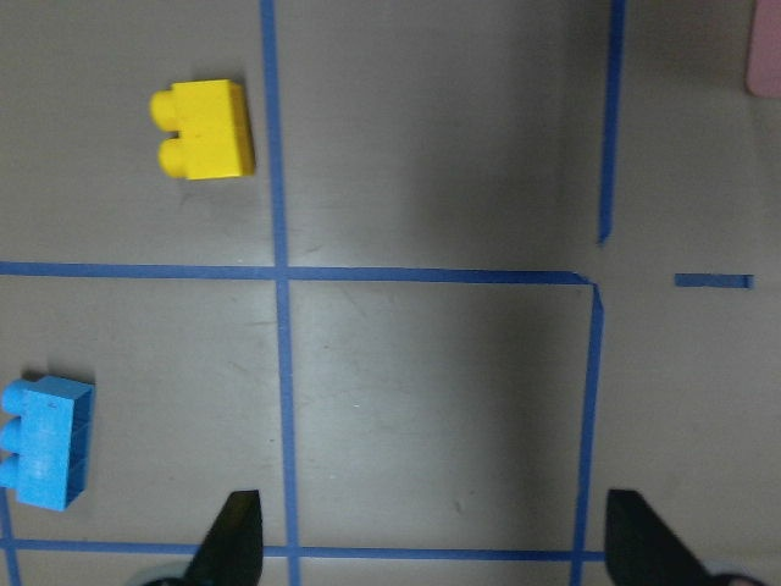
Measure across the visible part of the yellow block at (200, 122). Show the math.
Real size: about 6.2 cm
Endpoints: (195, 81), (207, 179)
Size in pixels = sqrt((207 - 195)^2 + (179 - 81)^2) = 99 px
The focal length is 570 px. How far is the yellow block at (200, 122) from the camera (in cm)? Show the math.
Depth = focal length * real size / size in pixels = 570 * 6.2 / 99 = 35.7 cm
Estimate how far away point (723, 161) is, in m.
0.404
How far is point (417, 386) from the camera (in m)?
0.442
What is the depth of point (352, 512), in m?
0.465
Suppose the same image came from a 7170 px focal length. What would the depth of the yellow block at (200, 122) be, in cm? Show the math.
Depth = focal length * real size / size in pixels = 7170 * 6.2 / 99 = 449.0 cm
